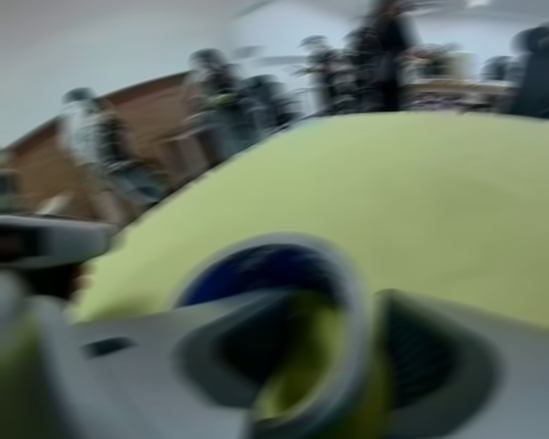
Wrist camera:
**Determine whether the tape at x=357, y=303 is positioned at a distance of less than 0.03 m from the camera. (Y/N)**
N

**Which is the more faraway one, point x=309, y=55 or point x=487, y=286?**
Point x=309, y=55 is further.

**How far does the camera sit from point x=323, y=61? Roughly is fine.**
It's roughly 3.0 m from the lens.

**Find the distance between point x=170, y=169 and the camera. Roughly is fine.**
2.6 m, roughly.

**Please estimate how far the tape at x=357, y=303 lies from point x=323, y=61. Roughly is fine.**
That's roughly 4.2 m.

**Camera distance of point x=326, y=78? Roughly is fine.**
It's about 3.2 m away.

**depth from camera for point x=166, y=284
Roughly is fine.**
Depth: 0.2 m.

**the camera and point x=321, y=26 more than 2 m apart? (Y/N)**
Y

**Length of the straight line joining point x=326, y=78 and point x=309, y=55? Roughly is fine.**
Roughly 0.9 m in a straight line.

